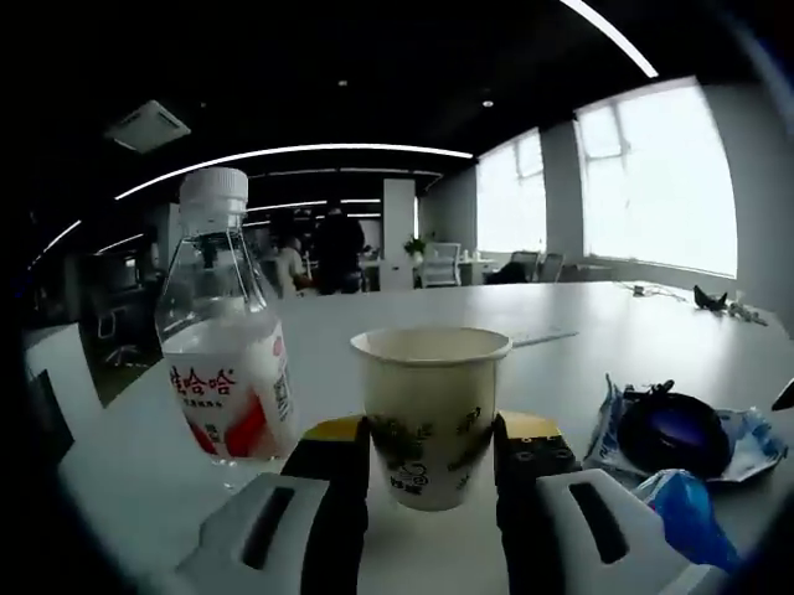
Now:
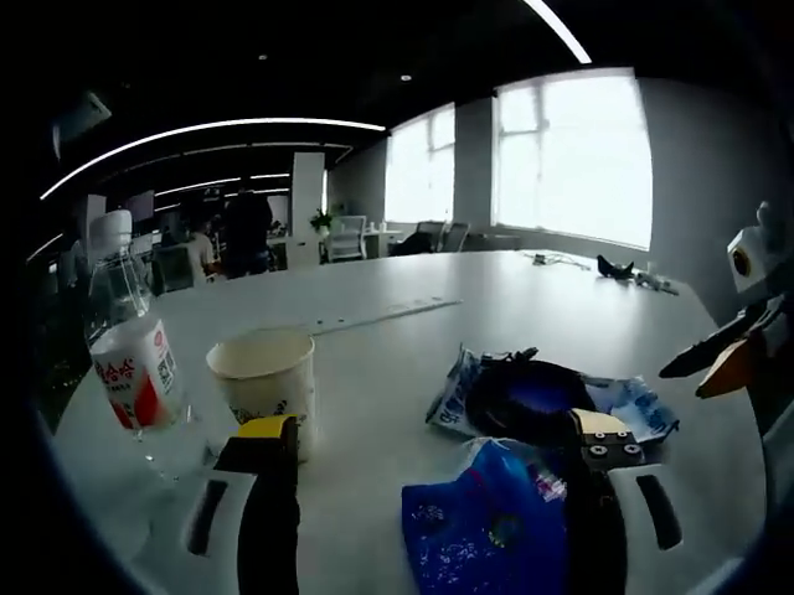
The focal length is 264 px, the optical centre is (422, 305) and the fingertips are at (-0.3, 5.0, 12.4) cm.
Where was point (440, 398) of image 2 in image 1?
[597, 432]
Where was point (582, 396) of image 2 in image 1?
[715, 427]
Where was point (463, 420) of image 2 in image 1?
[619, 456]
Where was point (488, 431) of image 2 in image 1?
[646, 466]
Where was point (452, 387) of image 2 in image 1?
[605, 420]
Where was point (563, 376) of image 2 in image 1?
[698, 408]
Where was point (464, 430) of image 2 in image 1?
[622, 466]
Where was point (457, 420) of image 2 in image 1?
[613, 456]
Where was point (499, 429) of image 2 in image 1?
[660, 462]
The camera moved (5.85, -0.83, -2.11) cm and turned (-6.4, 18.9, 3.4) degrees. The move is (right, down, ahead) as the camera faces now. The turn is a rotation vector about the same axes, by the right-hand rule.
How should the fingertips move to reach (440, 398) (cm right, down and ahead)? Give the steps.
In image 1: (597, 432)
Lens distortion: too large to triangulate
Estimated depth ≈ 19.9 cm
Right of the camera ≈ 1.4 cm
Down from the camera ≈ 7.3 cm
Offset = (right, down, depth) − fingertips = (1.4, 7.3, 19.9) − (-0.3, 5.0, 12.4) = (1.7, 2.3, 7.5) cm
If I closed now, would that point be between the fingertips? no
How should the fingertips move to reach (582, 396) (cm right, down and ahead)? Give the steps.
In image 1: (715, 427)
Lens distortion: too large to triangulate
Estimated depth ≈ 18.8 cm
Right of the camera ≈ 13.8 cm
Down from the camera ≈ 7.8 cm
Offset = (right, down, depth) − fingertips = (13.8, 7.8, 18.8) − (-0.3, 5.0, 12.4) = (14.1, 2.8, 6.4) cm
If I closed now, would that point be between the fingertips? no
